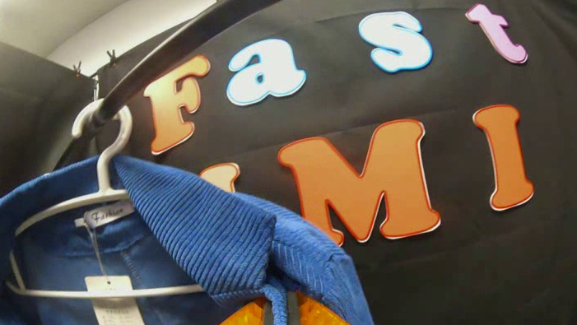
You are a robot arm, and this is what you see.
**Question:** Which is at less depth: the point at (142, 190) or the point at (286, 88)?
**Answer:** The point at (142, 190)

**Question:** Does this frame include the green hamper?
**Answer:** No

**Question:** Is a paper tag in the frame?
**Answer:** Yes

